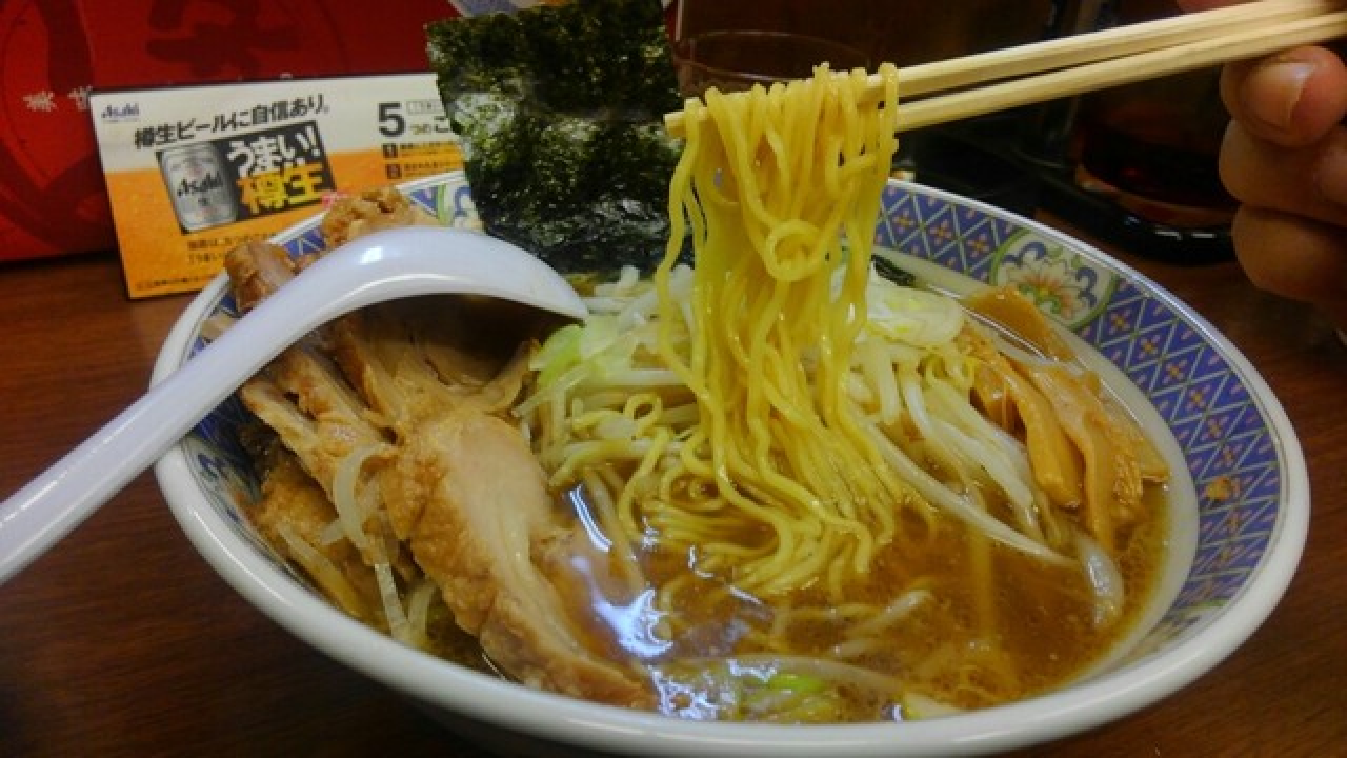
Prompt: What's the distance from my viewpoint to the paper menu card?
Response: 14.3 inches.

Prompt: Say the depth of the chashu pork slice seen at (497, 552).
Response: 9.0 inches.

